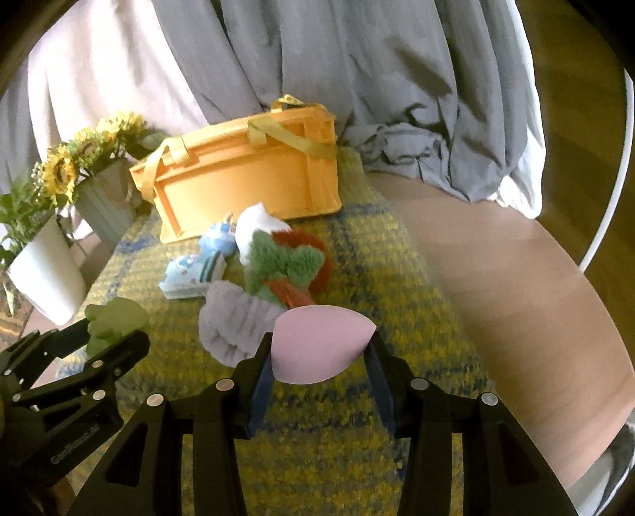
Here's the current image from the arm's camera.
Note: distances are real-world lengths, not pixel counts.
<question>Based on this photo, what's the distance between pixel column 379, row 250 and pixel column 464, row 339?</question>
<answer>around 0.142 m</answer>
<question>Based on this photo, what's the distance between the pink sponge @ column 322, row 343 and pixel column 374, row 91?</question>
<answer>around 0.506 m</answer>
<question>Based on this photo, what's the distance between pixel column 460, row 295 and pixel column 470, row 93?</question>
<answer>around 0.336 m</answer>
